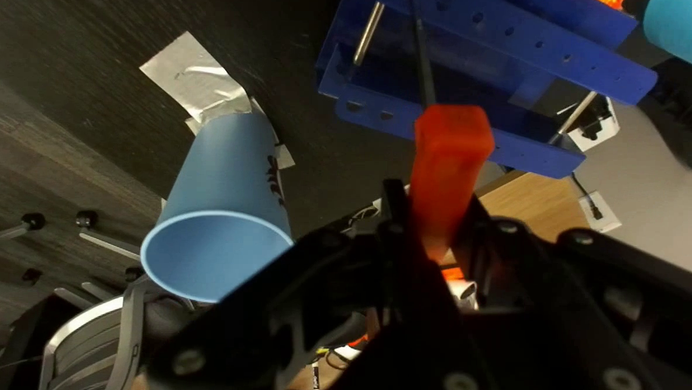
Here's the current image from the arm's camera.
From the lens, the orange-handled wrench at pixel [453, 141] is about 119 millimeters away.
From the lens, the spot at pixel [669, 225] is about 1170 millimeters away.
From the lens, the spot at pixel [553, 189] is about 810 millimeters away.
